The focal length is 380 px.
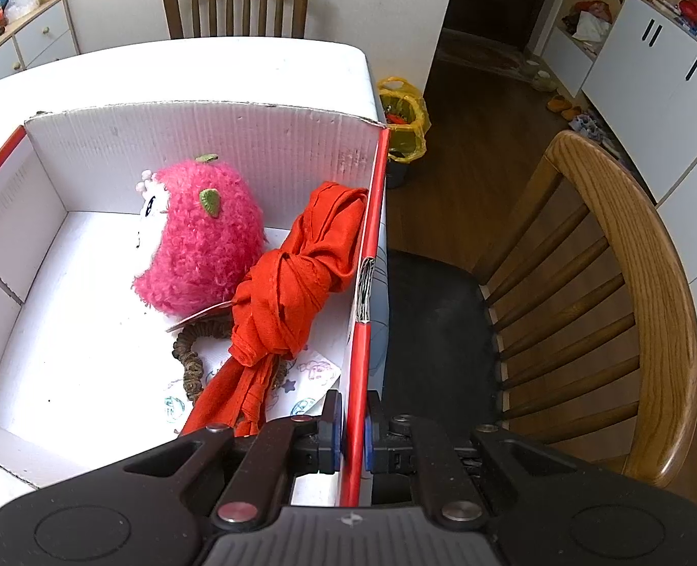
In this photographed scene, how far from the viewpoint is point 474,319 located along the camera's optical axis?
60.6cm

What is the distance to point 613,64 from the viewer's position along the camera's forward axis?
133.7 centimetres

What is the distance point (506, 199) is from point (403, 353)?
95.5cm

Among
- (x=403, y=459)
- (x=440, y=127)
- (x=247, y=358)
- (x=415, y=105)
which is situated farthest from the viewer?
(x=440, y=127)

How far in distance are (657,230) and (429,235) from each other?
2.812ft

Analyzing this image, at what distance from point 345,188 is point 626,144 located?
5.955ft

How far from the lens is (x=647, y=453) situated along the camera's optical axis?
22.6 centimetres

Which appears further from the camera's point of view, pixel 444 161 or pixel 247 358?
pixel 444 161

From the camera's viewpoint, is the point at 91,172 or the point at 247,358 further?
the point at 91,172

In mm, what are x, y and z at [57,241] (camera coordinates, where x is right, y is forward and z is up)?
(-246, 254, 42)

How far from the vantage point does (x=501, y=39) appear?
6.302ft

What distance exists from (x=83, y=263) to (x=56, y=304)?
0.038m

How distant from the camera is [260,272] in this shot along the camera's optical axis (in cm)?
19.3

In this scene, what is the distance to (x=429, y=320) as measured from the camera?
59.7 cm

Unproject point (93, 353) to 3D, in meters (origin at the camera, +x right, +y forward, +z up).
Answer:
(-0.173, 0.213, -0.043)

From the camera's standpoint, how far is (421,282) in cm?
63.4

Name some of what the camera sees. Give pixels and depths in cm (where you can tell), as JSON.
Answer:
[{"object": "yellow bag", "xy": [405, 117], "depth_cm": 121.8}, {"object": "brown scrunchie", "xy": [191, 361], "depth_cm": 21.3}, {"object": "wooden chair", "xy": [634, 295], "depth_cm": 31.7}, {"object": "knotted red cloth", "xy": [299, 285], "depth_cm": 19.2}, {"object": "pink plush toy", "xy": [201, 238]}]

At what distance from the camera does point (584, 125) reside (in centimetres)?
152.4
